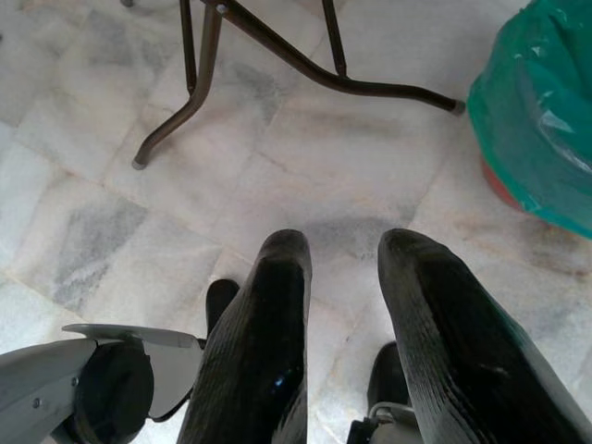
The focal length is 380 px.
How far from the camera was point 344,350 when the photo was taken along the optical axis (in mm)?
627

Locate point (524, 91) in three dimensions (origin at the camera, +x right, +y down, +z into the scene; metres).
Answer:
(0.229, -0.132, 0.375)

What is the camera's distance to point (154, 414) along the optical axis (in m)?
0.369

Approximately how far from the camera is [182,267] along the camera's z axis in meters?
0.708

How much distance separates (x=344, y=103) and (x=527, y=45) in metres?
0.374

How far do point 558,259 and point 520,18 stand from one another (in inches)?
15.48

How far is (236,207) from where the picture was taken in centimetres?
71.3

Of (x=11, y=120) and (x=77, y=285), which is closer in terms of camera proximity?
(x=77, y=285)

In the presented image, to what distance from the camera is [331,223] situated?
2.219 feet

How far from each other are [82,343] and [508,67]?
475mm

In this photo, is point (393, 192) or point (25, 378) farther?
point (393, 192)

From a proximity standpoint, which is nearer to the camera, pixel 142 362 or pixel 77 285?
pixel 142 362

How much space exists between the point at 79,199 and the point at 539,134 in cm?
81.6

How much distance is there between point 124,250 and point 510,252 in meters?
0.706

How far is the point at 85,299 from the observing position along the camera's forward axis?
734 millimetres

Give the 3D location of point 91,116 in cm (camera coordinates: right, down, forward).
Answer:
(-46.1, -23.5, 82.8)

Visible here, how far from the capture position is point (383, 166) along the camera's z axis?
68.0cm

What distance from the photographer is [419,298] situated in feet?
0.228

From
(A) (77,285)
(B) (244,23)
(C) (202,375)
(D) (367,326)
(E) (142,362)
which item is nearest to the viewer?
(C) (202,375)

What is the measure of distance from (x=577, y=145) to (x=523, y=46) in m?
0.114

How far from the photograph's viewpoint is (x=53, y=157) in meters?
0.823

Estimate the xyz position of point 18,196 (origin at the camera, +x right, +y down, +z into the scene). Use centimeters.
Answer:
(-61.6, -5.5, 81.8)

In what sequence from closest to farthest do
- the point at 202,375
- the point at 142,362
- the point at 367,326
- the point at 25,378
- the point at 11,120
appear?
the point at 202,375 → the point at 25,378 → the point at 142,362 → the point at 367,326 → the point at 11,120
